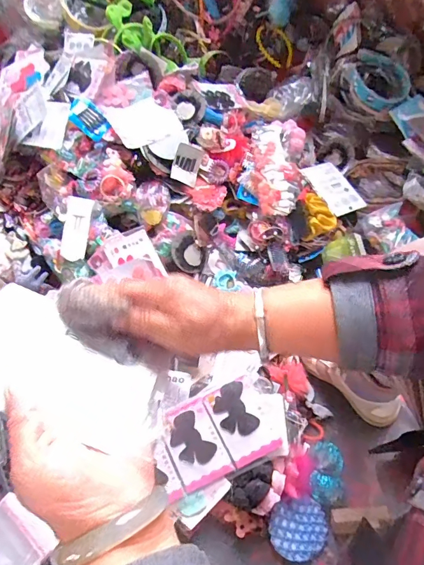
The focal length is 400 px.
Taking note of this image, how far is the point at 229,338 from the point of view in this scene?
30.6 centimetres

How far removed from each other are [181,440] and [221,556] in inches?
7.43

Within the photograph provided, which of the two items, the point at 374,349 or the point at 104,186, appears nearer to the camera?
the point at 374,349

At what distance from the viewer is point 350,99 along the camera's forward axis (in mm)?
1009

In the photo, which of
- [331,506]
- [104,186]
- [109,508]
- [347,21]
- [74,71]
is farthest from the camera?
[347,21]

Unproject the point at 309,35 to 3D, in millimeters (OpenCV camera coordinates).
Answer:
(299, -761, 1241)

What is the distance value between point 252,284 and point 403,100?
23.29 inches

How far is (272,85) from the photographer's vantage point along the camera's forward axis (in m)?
1.173

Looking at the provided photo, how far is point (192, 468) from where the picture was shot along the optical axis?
66.3cm

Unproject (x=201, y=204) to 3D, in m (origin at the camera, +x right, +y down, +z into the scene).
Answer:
(-0.024, -0.177, 0.915)

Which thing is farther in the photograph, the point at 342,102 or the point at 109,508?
the point at 342,102

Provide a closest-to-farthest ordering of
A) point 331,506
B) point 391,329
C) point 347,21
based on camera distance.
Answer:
point 391,329 → point 331,506 → point 347,21

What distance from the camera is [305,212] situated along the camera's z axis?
0.886 metres

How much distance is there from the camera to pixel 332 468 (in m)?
0.703

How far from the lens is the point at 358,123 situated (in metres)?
1.054

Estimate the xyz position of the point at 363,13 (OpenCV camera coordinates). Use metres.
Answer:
(0.443, -0.784, 1.175)

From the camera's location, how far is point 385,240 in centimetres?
88.5

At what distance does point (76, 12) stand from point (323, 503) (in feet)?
4.265

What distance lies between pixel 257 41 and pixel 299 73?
15.5 centimetres

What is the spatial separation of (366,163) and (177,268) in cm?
51.0

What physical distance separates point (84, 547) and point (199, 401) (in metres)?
0.459

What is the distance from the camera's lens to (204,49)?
3.816 feet

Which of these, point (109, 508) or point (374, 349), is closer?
point (109, 508)
